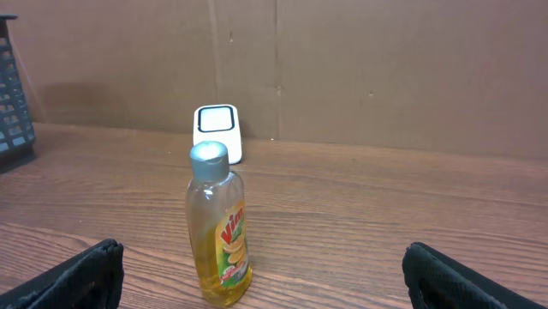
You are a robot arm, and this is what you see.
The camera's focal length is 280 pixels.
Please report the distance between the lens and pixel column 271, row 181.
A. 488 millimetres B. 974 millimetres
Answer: A
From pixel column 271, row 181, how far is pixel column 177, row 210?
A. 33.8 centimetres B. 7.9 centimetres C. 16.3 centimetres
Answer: C
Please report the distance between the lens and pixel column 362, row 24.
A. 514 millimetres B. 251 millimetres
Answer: A
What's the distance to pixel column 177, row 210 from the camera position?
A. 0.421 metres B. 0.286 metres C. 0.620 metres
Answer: A
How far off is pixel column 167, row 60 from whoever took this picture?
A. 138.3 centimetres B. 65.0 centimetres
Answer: B
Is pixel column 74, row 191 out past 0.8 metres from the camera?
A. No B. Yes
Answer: A
